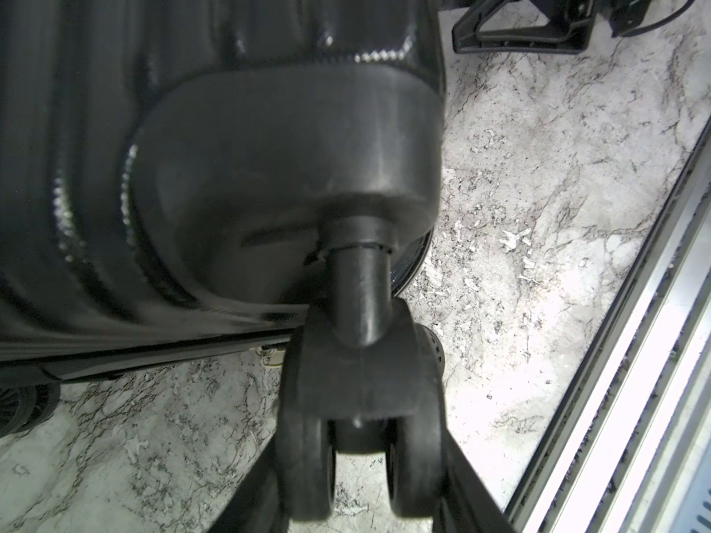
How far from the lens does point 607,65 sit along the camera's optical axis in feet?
0.998

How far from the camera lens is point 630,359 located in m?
0.253

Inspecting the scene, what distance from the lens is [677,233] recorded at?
0.884 feet

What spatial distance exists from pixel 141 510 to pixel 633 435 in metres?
0.415

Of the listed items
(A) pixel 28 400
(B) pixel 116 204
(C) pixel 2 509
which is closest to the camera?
(B) pixel 116 204

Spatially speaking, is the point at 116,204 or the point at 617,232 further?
the point at 617,232

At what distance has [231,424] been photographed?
0.257 metres

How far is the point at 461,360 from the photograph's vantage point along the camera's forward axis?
260mm

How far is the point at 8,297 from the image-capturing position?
0.213ft

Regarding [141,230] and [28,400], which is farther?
[28,400]

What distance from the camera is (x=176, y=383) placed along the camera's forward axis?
265mm

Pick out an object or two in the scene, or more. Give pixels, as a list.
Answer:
- caster wheel [357,378]

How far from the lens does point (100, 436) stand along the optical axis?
26.0cm

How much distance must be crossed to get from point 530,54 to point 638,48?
10.8 cm

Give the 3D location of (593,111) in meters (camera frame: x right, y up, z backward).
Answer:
(0.233, 0.142, -0.296)

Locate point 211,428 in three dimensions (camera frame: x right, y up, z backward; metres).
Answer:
(-0.126, -0.133, -0.257)

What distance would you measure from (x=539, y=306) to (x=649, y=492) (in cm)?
15.4
